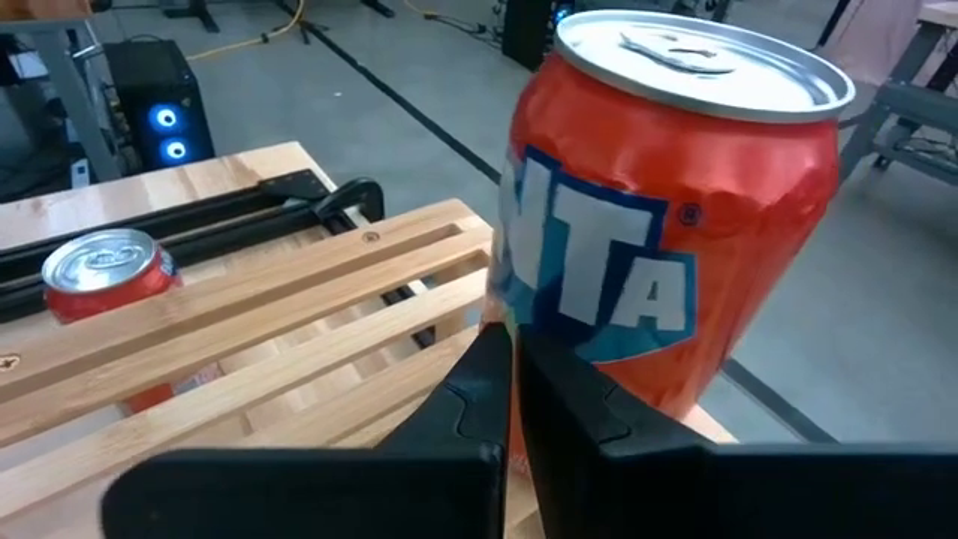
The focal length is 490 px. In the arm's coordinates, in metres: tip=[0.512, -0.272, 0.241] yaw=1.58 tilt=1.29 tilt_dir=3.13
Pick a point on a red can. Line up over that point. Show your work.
Red can: pixel (105, 270)
Going straight down, the gripper lands at: (523, 347)
Gap right in the image ≈ -0.216 m
Gap up in the image ≈ 0.140 m
Image right, in the arm's axes = (cos(yaw), sin(yaw)) = (cos(1.58), sin(1.58)) = (-0.009, 1.000)
Image up, in the arm's axes = (-sin(yaw), cos(yaw)) = (-1.000, -0.009)
Move = gap right × image right + gap up × image up = -0.216 × (-0.009, 1.000) + 0.140 × (-1.000, -0.009) = (-0.138, -0.217) m
Goal = tip + move = (0.512, -0.272) + (-0.138, -0.217) = (0.374, -0.489) m
Length of the move = √((-0.138)² + (-0.217)²) = 0.257 m
Already lined up (within 0.02 m)? 0.257 ≥ 0.02, so no
